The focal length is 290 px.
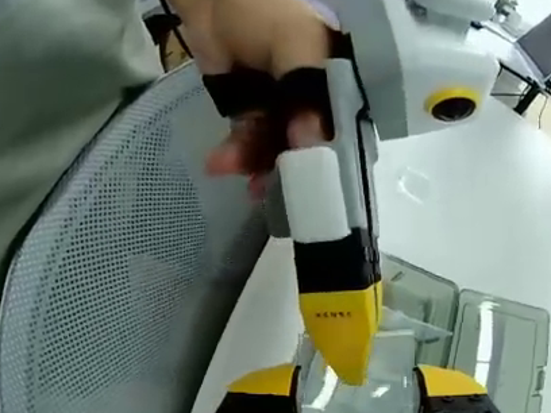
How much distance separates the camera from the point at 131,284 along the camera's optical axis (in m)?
0.202

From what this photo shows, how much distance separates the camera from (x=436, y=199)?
345 millimetres

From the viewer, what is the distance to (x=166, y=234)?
0.777ft

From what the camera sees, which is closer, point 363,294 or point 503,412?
point 363,294

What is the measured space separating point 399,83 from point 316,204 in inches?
2.31

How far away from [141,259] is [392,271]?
0.765 ft

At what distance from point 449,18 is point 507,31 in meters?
2.613

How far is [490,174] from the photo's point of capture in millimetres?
387

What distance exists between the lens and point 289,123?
0.101 metres

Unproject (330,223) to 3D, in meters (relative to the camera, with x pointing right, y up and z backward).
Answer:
(0.018, -0.005, -0.090)

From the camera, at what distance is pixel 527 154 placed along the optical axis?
0.446 meters

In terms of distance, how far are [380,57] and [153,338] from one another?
25.1 cm

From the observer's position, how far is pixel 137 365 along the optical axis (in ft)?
0.625

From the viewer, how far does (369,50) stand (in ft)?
0.295

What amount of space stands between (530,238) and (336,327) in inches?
17.45

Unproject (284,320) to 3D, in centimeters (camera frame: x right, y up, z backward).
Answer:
(0.5, -10.7, -25.4)

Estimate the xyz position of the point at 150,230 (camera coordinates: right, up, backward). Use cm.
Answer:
(-10.6, -1.6, -22.2)

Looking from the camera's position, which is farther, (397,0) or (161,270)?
(161,270)

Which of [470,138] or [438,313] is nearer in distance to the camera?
[438,313]

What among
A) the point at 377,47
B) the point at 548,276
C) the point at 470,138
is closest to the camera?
the point at 377,47

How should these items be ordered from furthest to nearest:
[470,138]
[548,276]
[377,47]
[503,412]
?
[470,138], [548,276], [503,412], [377,47]

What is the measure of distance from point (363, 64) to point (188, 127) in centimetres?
18.8

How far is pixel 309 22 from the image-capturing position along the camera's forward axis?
0.100m
